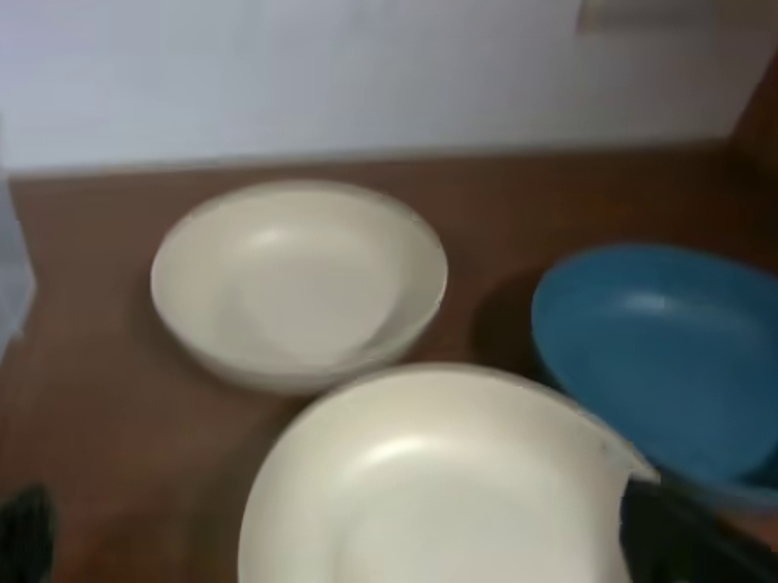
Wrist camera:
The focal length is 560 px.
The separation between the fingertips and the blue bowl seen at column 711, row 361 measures 40 centimeters.
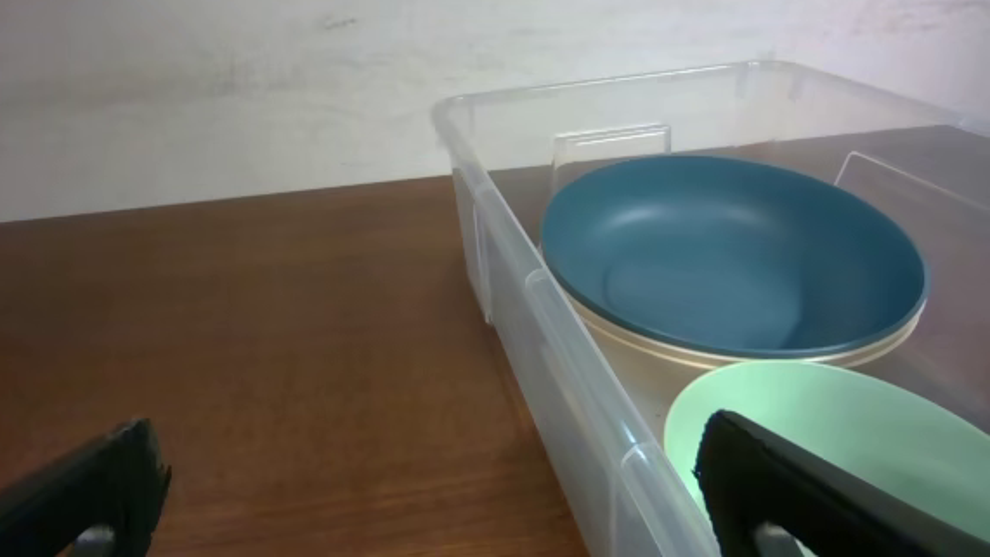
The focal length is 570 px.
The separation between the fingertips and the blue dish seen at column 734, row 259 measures 35 centimeters.
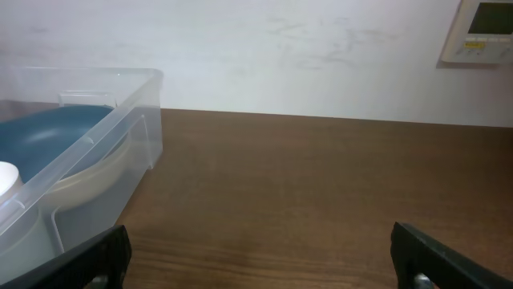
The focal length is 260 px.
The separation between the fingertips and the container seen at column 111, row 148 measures 24 centimeters.
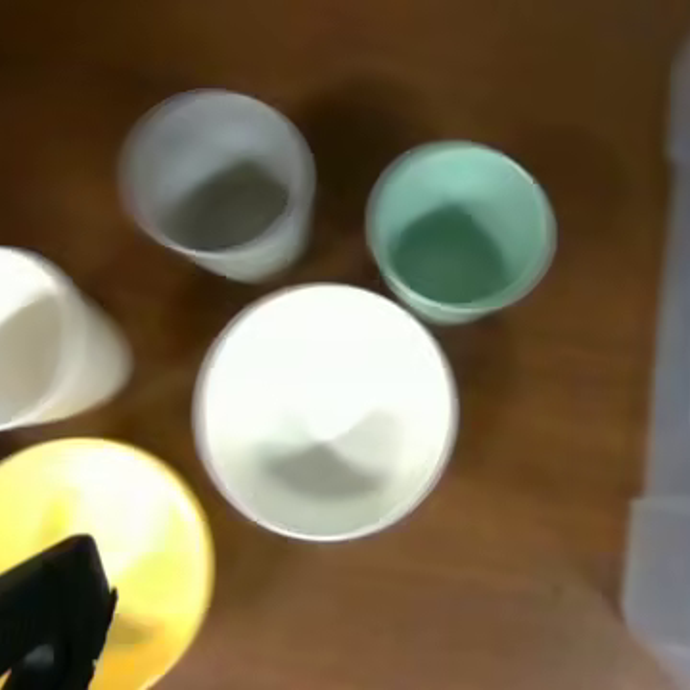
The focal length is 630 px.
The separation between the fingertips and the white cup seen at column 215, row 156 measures 28 centimeters.
